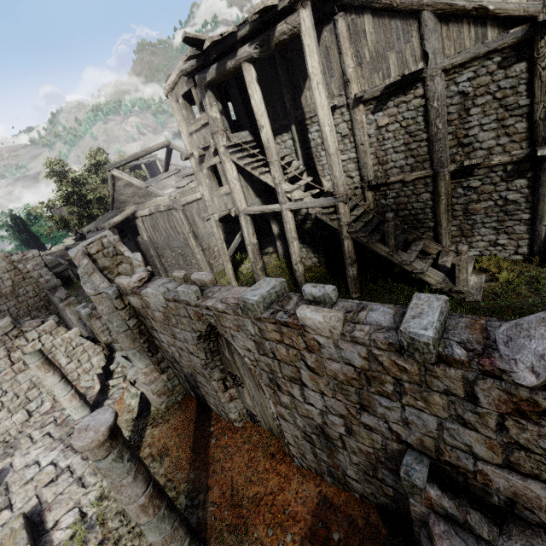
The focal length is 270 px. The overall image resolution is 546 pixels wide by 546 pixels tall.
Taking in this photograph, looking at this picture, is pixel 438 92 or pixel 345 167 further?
pixel 345 167

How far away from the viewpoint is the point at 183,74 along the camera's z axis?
399 inches

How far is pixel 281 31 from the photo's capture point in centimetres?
771

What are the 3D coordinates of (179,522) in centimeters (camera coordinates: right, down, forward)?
(-168, 448, 490)

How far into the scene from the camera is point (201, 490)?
638cm

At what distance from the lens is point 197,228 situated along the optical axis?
56.2 feet

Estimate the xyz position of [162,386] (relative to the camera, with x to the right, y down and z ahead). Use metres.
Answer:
(-3.62, 3.74, 8.95)

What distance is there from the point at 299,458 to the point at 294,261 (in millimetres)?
7150

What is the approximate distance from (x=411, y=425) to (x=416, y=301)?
1.63 m

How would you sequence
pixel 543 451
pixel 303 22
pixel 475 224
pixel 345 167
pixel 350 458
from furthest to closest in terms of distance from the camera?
pixel 345 167 > pixel 475 224 > pixel 303 22 > pixel 350 458 > pixel 543 451

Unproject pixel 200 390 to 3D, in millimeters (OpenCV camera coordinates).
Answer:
(-2131, 3468, 8070)

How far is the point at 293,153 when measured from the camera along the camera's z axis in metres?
11.7

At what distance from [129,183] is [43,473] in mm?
15127

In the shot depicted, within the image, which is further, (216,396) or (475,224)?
(475,224)

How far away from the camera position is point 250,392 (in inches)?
259

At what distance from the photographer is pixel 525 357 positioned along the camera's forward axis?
7.70 feet

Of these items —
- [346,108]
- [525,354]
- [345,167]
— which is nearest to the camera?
[525,354]

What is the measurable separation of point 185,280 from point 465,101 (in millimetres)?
9315

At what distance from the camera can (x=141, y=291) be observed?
6988mm

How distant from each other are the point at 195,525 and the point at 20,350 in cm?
973

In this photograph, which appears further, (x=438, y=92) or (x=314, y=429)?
(x=438, y=92)

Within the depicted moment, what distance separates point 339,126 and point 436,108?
318 centimetres

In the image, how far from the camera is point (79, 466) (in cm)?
839
